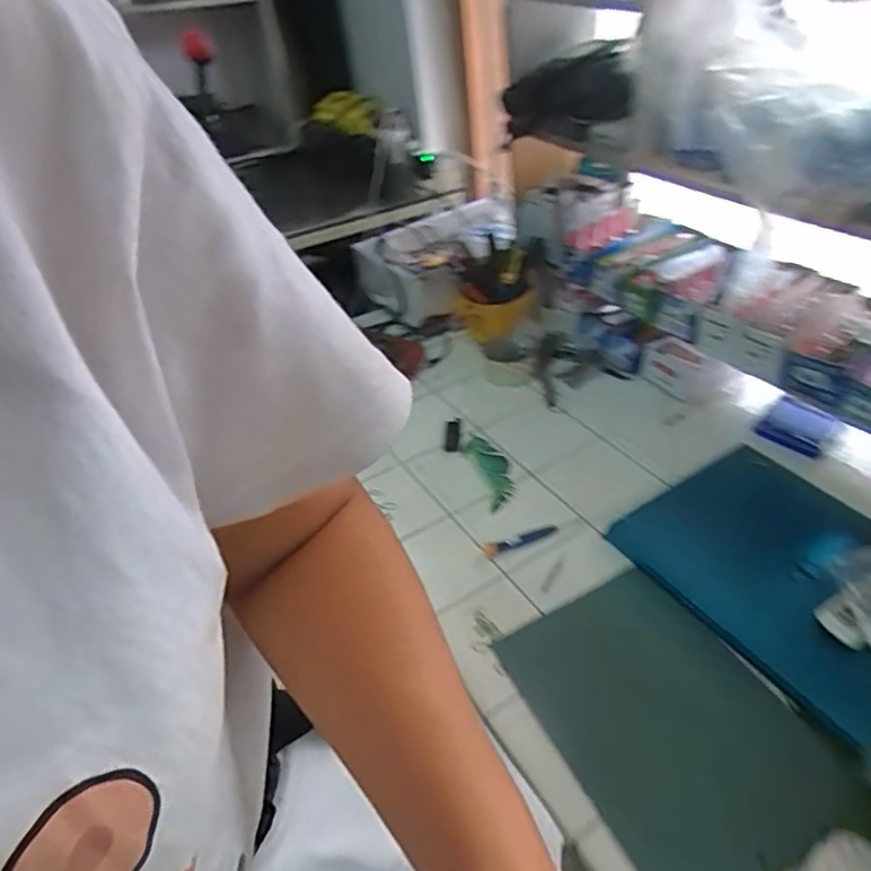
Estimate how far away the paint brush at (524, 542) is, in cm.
71.7
